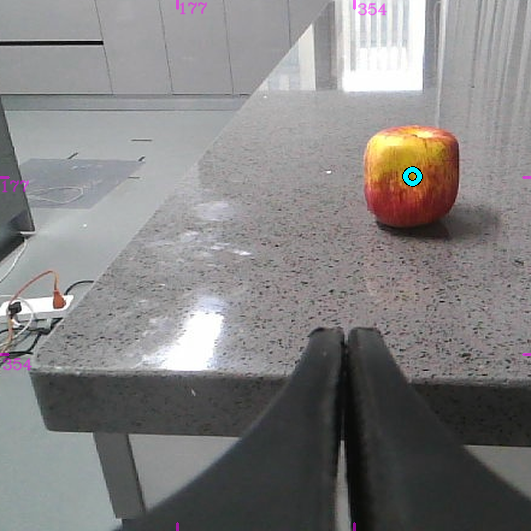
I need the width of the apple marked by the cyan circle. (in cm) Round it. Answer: 6 cm
